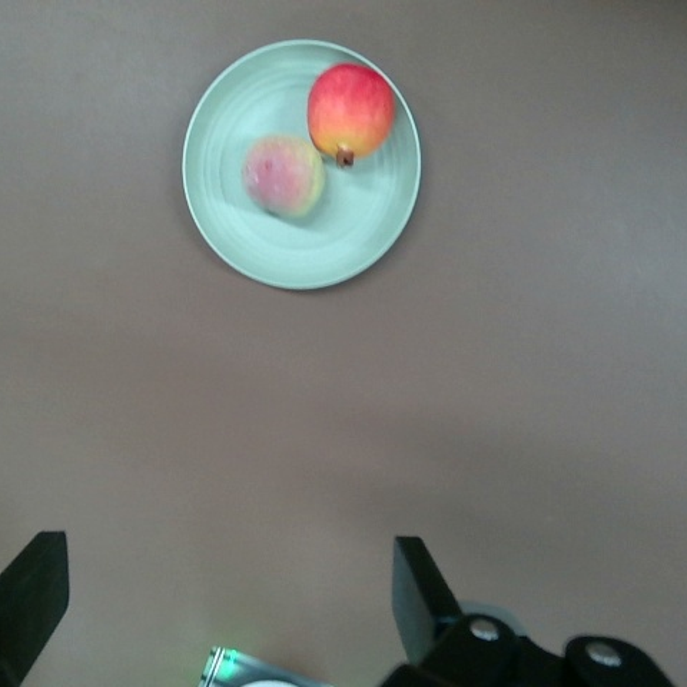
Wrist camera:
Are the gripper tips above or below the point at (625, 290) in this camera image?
Below.
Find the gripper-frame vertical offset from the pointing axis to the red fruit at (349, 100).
22.8 centimetres up.
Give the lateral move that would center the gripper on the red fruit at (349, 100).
7.8 centimetres right.
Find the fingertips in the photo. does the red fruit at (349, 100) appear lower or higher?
Higher.
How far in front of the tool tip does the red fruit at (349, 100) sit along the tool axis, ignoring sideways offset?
About 32.4 centimetres.
